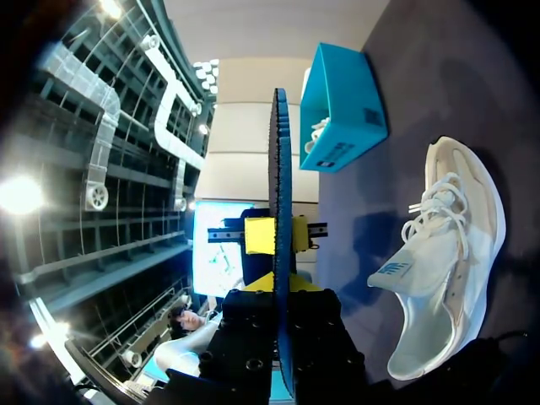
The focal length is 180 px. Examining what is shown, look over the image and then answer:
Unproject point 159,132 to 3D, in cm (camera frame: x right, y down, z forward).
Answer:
(-338.7, -208.4, 371.6)

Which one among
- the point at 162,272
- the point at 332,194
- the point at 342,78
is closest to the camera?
the point at 342,78

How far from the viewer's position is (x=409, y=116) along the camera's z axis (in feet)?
0.782

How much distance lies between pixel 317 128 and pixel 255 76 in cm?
175.8

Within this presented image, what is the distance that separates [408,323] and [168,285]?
7.470 meters

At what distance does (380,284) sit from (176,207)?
697.0 centimetres

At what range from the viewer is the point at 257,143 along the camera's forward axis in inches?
85.36

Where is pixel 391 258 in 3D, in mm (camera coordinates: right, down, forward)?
(97, 45, 131)

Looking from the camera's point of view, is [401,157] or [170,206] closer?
[401,157]

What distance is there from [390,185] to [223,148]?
2181 mm

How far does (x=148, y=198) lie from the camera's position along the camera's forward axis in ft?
15.024

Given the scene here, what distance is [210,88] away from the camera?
15.384ft

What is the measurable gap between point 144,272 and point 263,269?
619.4cm

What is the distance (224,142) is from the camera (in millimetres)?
2138

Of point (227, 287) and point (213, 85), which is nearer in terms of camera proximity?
point (227, 287)

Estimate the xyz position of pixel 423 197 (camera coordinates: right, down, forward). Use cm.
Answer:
(15.8, -1.2, 15.2)

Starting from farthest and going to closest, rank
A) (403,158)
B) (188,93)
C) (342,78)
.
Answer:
(188,93) > (342,78) > (403,158)

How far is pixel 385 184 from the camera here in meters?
0.344

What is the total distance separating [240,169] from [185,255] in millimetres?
5935

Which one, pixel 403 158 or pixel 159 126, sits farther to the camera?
pixel 159 126

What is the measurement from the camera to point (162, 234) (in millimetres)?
5486

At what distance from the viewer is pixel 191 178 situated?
6.336 meters

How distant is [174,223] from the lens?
608.1 centimetres
